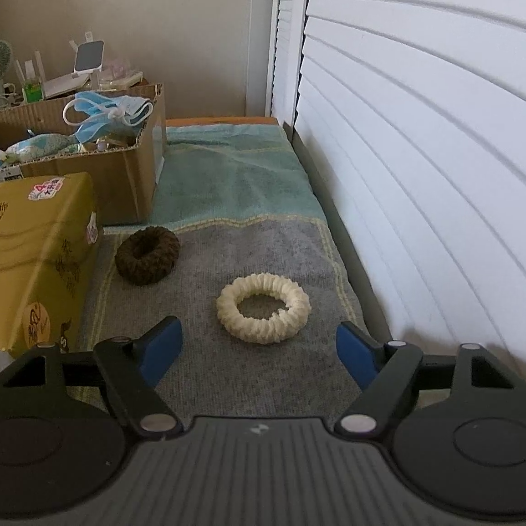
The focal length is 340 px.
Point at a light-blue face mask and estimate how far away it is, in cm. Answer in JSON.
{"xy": [123, 115], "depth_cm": 21.7}
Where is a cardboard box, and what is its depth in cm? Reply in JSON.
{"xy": [125, 175], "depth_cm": 21.3}
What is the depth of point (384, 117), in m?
0.190
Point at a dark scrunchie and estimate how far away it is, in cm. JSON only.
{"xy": [145, 257], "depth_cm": 19.1}
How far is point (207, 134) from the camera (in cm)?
36.0
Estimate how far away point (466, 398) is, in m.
0.057
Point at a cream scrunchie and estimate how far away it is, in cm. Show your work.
Position in the image: (284, 323)
Edge pixels: (217, 313), (309, 303)
Size in the image = sqrt((309 - 217)^2 + (313 - 303)^2) = 93 px
Physical size: about 4.7 cm
Distance from the camera = focal length * physical size / size in the image = 340 * 4.7 / 93 = 17.2 cm
